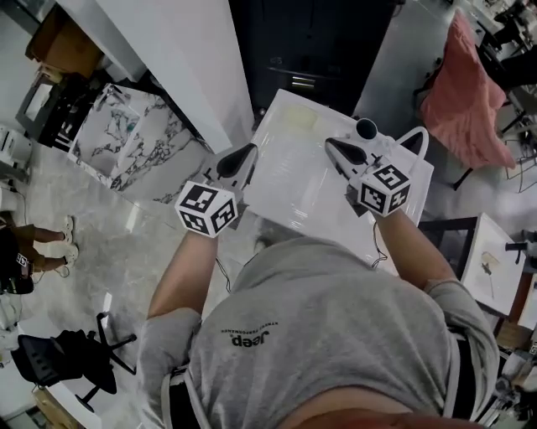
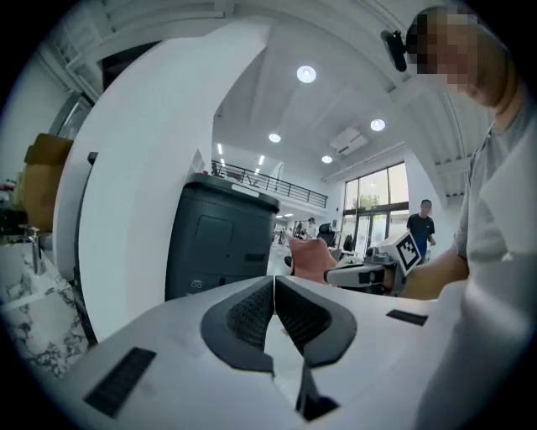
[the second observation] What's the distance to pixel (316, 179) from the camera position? 679 centimeters, roughly.
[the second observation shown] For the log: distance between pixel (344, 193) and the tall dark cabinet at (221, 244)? Looks like 673 centimeters.
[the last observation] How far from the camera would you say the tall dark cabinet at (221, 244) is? 54 centimeters or so.
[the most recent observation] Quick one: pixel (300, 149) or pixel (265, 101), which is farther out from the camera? Probably pixel (300, 149).
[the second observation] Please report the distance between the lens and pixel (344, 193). Close to 585 centimeters.
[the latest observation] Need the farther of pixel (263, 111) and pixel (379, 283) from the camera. Pixel (263, 111) is further.
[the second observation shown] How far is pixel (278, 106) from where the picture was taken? About 379 centimeters.
